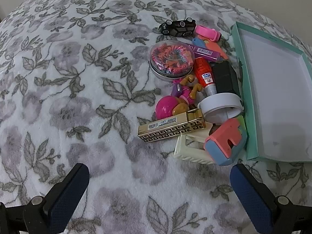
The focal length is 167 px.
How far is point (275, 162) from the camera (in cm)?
21.2
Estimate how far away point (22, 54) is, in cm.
26.3
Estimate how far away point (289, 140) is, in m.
0.226
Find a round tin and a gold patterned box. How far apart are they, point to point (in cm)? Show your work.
Round tin: at (171, 60), depth: about 24.2 cm
Gold patterned box: at (171, 129), depth: about 18.6 cm
Offset in the image plane: about 10.0 cm
Depth offset = 24.2 - 18.6 = 5.6 cm
Distance = sqrt(offset in the image plane^2 + depth offset^2) = sqrt(10.0^2 + 5.6^2) = 11.5 cm
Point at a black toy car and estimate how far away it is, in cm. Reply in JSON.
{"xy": [178, 26], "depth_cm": 27.5}
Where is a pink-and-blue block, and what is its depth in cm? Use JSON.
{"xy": [225, 143], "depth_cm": 17.0}
